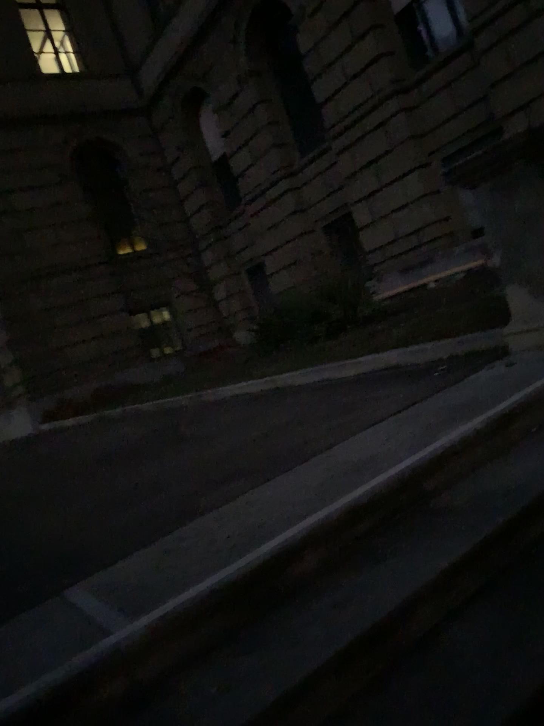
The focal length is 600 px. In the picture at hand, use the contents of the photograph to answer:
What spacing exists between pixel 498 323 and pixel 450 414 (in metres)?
1.61

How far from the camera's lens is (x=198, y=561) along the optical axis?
181cm

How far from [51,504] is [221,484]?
1.71 meters

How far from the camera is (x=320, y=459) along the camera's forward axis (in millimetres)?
2492

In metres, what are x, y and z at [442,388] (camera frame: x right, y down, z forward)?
(0.88, 0.17, 3.09)

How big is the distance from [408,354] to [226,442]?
4.74 ft

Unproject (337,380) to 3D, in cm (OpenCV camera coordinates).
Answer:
(52, 19, 468)

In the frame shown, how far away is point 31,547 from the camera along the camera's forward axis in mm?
2850

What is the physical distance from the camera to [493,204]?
3.15m

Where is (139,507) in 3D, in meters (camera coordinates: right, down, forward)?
(-0.64, 0.74, 2.90)

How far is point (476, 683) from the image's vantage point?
1325mm

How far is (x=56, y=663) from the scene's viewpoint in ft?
4.75

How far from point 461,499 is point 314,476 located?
1.85ft

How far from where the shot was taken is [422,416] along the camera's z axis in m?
2.61

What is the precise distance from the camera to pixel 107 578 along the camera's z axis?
76.4 inches

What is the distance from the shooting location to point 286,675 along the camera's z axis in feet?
4.36
